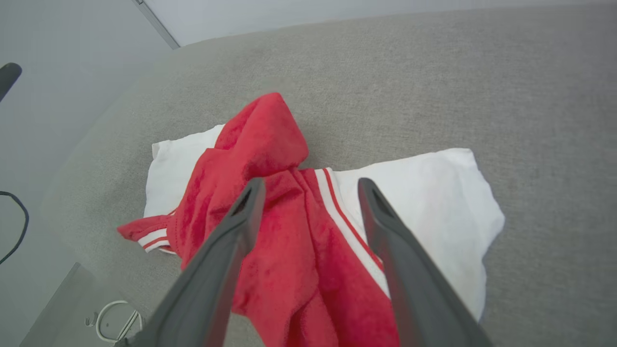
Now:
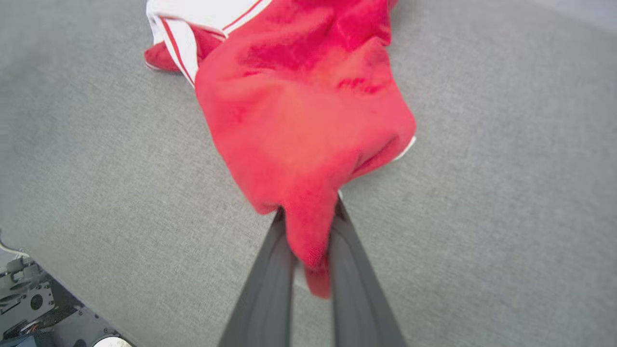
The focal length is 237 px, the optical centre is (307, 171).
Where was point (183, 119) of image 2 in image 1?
hidden
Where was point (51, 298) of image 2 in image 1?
out of view
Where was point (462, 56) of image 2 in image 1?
[509, 59]
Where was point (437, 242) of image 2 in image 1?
[564, 220]
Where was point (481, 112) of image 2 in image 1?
[551, 95]
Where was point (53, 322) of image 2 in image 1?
out of view
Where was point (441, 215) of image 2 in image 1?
[556, 193]
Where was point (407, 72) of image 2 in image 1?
[463, 84]
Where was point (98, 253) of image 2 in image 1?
hidden
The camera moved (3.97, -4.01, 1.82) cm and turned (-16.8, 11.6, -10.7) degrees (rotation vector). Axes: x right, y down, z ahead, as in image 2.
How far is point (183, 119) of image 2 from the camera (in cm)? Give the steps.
Same point in image 1: hidden, so can't triangulate
Depth by eye ≈ 20.7 cm
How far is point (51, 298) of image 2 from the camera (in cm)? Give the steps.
Same point in image 1: out of view, so can't triangulate
Depth by eye ≈ 37.3 cm
